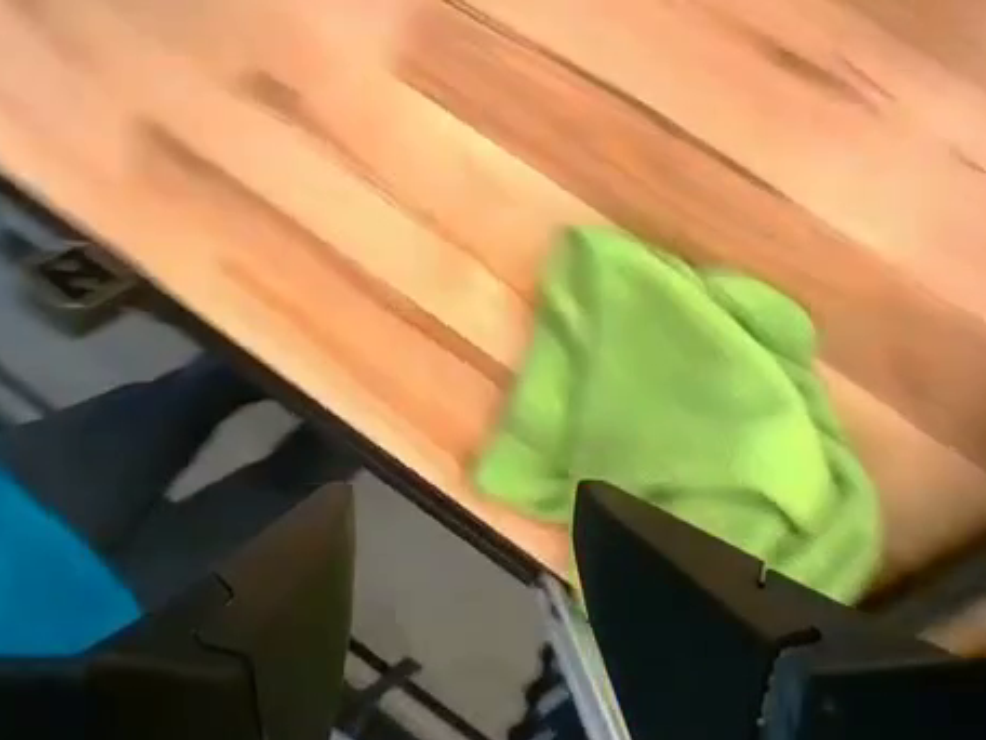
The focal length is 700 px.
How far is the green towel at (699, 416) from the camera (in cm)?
28.1
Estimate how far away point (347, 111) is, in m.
0.316
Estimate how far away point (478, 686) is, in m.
1.911
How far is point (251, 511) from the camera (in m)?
0.884
